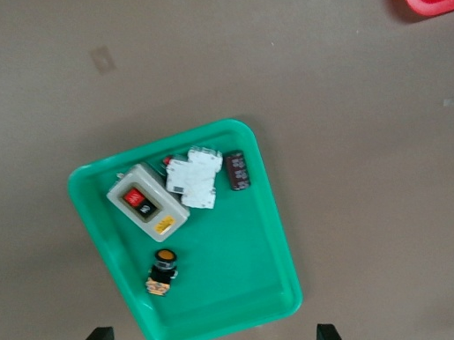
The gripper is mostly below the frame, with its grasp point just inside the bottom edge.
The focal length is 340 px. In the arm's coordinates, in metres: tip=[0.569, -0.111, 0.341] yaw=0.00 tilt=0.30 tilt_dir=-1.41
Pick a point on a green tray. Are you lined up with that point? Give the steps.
Green tray: pixel (237, 283)
Going straight down, the gripper lands at: (218, 163)
Error right in the picture: about 0.021 m
Error up in the picture: about -0.209 m
Picture right, in the arm's axes = (cos(yaw), sin(yaw)) = (cos(0.00), sin(0.00)) = (1.000, 0.000)
Picture up, in the arm's axes = (-sin(yaw), cos(yaw)) = (0.000, 1.000)
Move = error right * picture right + error up * picture up = 0.021 * (1.000, 0.000) + (-0.209) * (0.000, 1.000) = (0.021, -0.209) m
Target = tip + move = (0.569, -0.111) + (0.021, -0.209) = (0.590, -0.320) m
Length of the move = sqrt(0.021^2 + (-0.209)^2) = 0.210 m
Lined up (within 0.02 m)? 0.210 >= 0.02, so no
